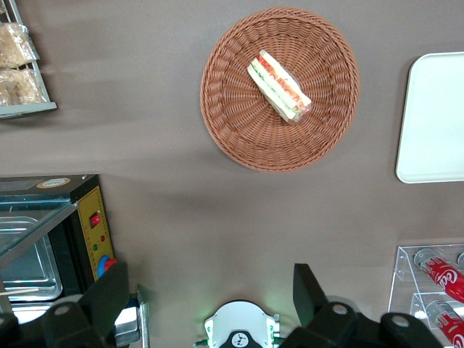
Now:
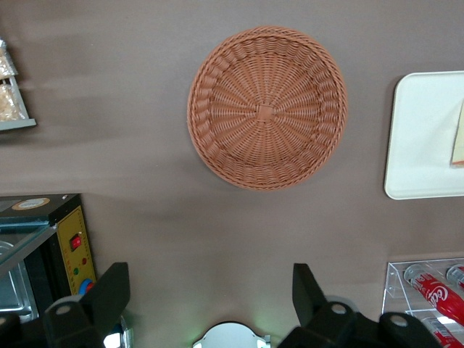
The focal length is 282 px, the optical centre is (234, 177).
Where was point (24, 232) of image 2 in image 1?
[47, 208]
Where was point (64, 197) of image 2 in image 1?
[83, 177]
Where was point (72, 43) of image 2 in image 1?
[89, 27]
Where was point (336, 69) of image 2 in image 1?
[349, 51]
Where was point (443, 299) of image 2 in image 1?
[452, 281]
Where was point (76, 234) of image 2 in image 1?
[95, 212]
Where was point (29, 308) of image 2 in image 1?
[53, 280]
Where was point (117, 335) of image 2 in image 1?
[134, 309]
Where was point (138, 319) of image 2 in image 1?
[153, 295]
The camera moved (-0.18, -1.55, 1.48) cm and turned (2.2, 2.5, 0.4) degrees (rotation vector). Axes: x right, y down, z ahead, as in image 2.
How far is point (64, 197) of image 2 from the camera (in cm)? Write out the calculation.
Match in image 1: (83, 177)
Lens distortion: small
Corrected for the turn = (83, 177) rotated by (-2.2, -2.5, -0.4) degrees = (67, 189)
Parallax in y = 189 - 197 = -8 px, too small to triangulate
Depth ~ 56.7 cm
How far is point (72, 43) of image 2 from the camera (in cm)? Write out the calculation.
Match in image 1: (89, 27)
Lens distortion: small
Corrected for the turn = (89, 27) rotated by (-2.2, -2.5, -0.4) degrees = (75, 38)
Parallax in y = 38 - 43 = -5 px, too small to triangulate
Depth ~ 51.5 cm
